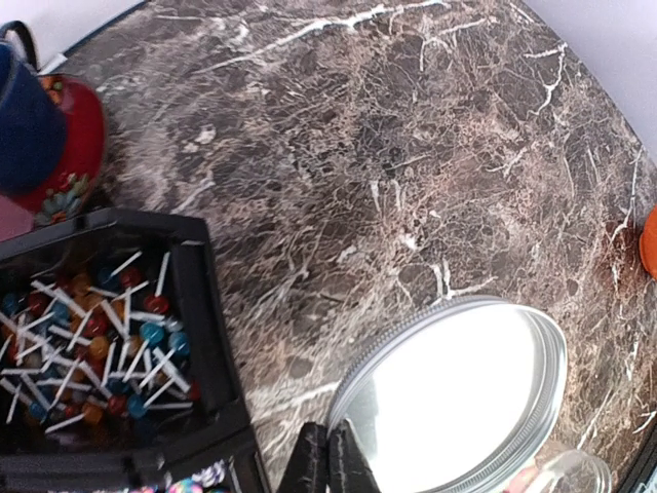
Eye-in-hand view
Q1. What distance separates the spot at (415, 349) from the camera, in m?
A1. Approximately 0.093 meters.

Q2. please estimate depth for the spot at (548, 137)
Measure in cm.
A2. Approximately 28.9 centimeters.

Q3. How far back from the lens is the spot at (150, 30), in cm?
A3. Approximately 25.0 centimeters.

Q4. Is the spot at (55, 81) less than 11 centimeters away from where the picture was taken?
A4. No.

